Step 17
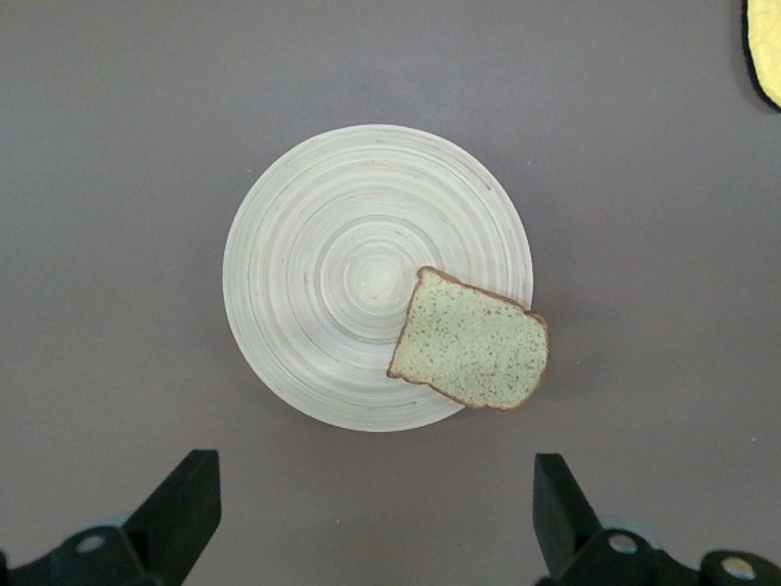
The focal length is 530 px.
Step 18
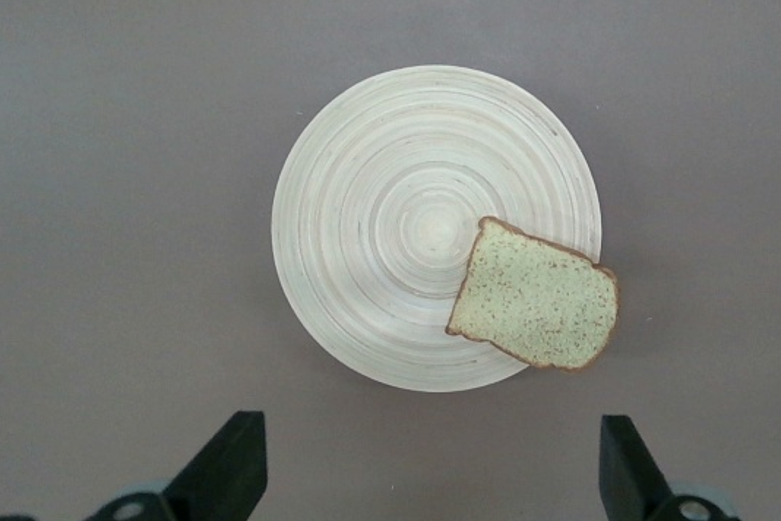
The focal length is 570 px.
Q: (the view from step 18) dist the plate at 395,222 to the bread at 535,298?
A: About 150 millimetres
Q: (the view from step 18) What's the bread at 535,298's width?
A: About 138 millimetres
